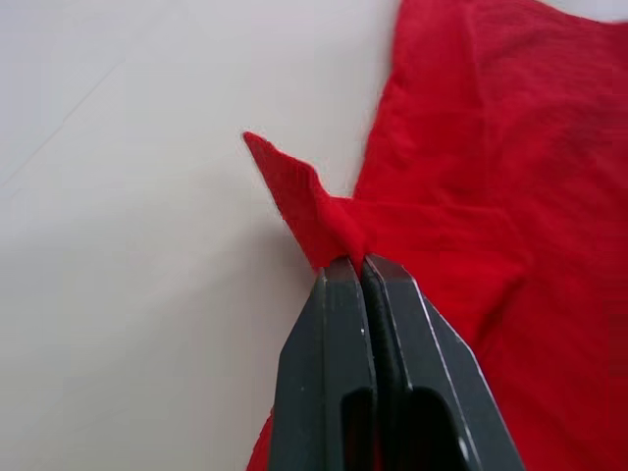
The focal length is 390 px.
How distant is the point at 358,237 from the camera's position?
0.09 m

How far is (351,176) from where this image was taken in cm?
18.2

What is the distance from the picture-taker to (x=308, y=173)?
102 millimetres

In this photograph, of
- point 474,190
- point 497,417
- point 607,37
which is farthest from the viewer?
point 607,37

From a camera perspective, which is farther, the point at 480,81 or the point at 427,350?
the point at 480,81

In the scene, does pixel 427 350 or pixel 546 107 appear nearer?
pixel 427 350

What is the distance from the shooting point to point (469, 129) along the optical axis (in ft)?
0.63

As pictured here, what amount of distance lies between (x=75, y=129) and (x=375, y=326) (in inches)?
8.21

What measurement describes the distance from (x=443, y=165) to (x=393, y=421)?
0.458ft

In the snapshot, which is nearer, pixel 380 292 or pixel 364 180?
pixel 380 292

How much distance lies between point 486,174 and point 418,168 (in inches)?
1.18

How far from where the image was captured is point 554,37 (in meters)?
0.25

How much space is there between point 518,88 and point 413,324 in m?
0.21

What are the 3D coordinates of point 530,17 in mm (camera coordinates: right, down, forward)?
(146, -146, 257)

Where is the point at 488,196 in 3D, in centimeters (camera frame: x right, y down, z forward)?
(7.3, -1.6, 16.2)

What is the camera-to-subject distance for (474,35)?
238mm

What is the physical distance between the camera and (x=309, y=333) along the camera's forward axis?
0.06 m

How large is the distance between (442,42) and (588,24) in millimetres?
109

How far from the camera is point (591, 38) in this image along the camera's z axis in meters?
0.25

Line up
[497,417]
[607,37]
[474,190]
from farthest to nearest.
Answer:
[607,37] > [474,190] > [497,417]

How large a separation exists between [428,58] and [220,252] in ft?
0.56

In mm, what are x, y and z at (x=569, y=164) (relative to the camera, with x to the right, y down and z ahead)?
(122, -34, 183)

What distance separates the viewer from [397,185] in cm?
16.5
